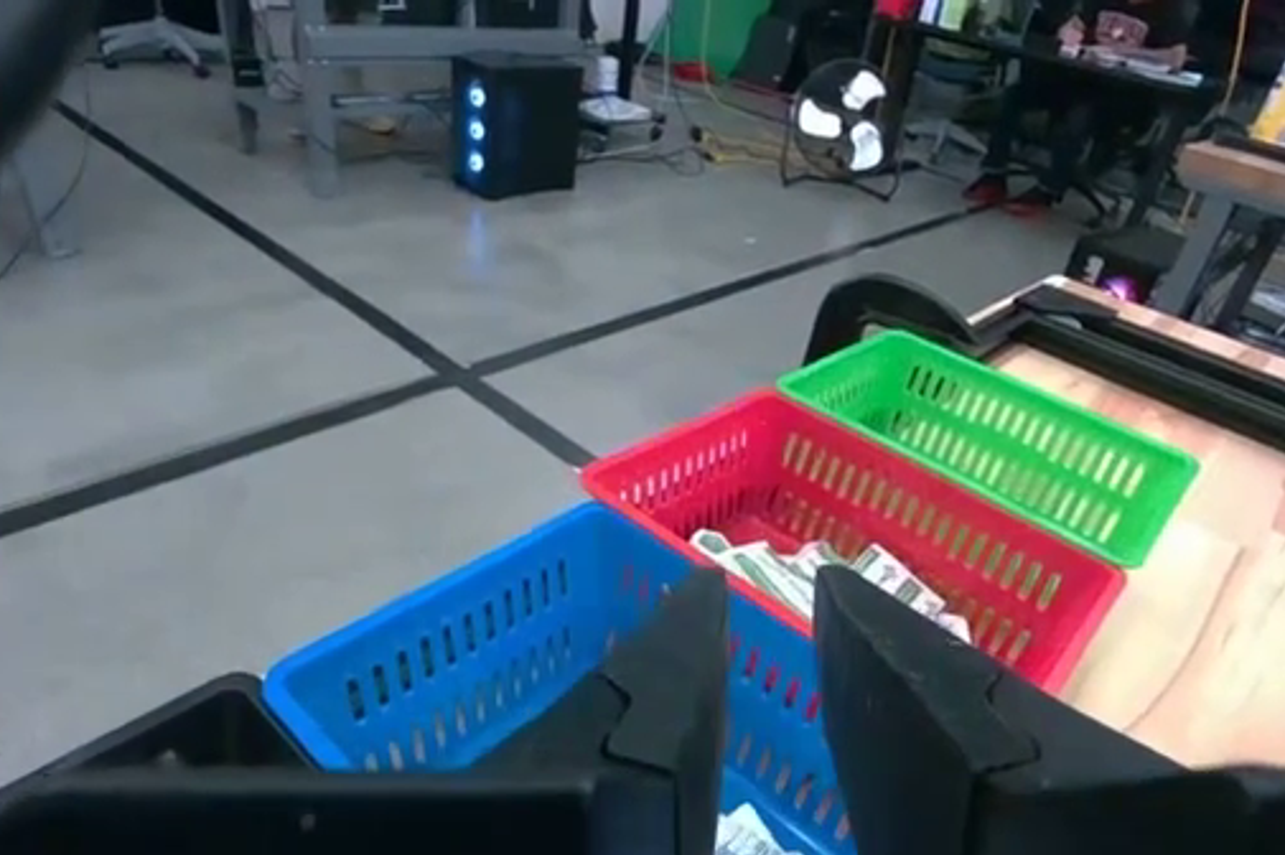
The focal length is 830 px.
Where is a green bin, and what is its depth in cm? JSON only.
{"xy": [1064, 466], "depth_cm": 38.2}
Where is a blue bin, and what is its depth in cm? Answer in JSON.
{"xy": [403, 695], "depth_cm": 21.9}
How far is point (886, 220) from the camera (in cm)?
387.0
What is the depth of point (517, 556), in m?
0.239
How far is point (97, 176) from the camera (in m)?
2.910
